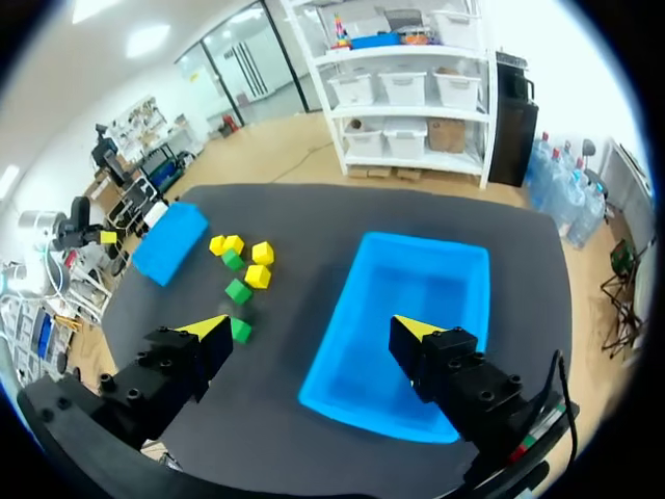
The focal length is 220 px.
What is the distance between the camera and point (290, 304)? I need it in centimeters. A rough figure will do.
34 centimeters

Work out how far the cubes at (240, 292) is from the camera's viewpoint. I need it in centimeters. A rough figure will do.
35 centimeters

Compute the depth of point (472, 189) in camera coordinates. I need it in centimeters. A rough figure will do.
122 centimeters

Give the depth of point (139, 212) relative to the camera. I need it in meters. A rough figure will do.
2.22 meters

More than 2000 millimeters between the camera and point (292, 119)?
Yes

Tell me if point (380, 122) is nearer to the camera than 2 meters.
Yes

